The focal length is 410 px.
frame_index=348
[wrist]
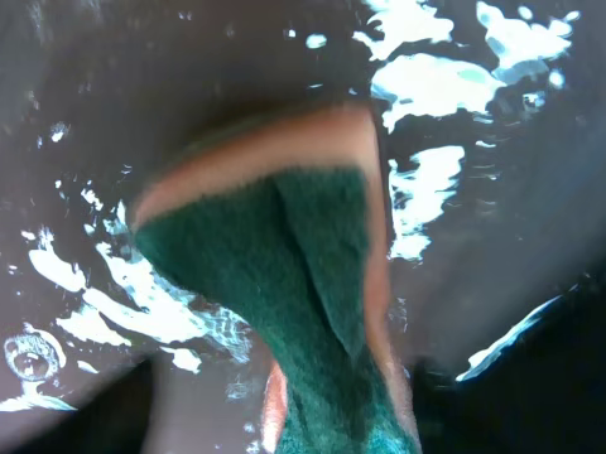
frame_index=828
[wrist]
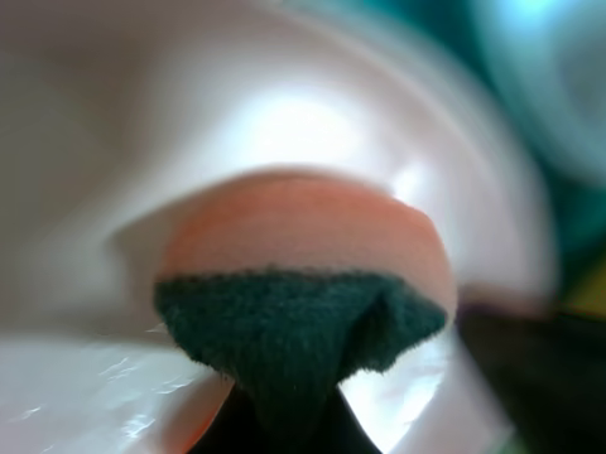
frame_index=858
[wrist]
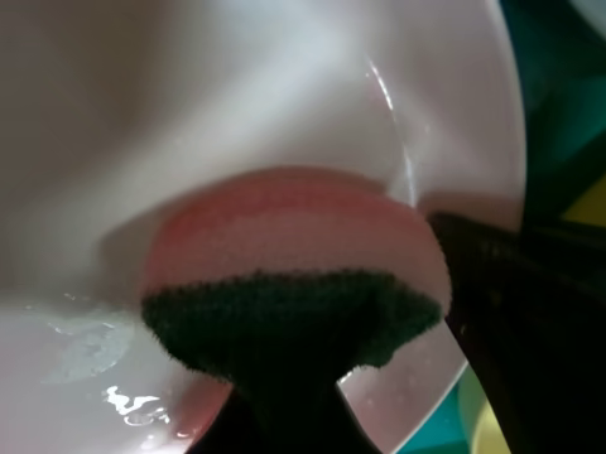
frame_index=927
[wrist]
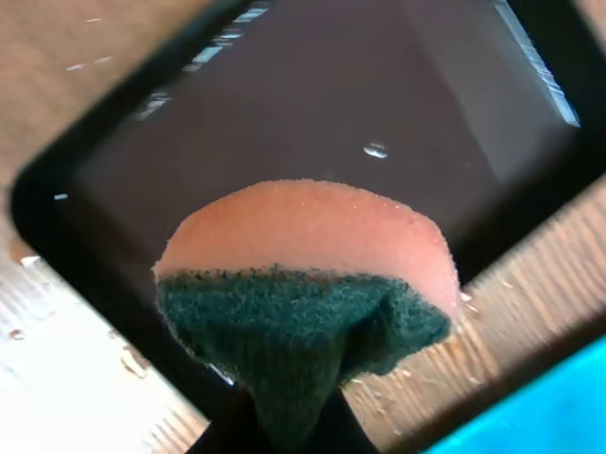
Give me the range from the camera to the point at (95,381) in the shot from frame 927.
about 243 mm
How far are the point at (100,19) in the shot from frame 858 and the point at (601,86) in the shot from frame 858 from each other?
about 113 mm
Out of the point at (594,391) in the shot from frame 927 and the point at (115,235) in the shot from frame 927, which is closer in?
the point at (115,235) in the shot from frame 927
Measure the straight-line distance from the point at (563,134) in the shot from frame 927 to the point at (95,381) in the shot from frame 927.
about 318 mm
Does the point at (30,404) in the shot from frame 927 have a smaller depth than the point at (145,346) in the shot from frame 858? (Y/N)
N
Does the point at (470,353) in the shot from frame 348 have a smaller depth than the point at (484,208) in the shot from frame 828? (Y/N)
N
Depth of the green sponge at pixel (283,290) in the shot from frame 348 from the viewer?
about 85 mm
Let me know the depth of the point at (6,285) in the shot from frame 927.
about 226 mm
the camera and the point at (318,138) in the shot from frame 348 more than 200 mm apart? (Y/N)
N
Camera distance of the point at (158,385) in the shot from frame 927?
about 249 mm
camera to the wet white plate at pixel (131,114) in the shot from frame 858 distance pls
about 68 mm
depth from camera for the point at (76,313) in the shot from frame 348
about 115 mm
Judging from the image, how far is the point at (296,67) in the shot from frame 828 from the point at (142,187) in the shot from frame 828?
about 36 mm
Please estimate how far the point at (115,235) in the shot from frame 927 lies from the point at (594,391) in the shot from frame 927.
about 328 mm
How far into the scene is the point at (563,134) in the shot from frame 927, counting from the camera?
about 247 mm
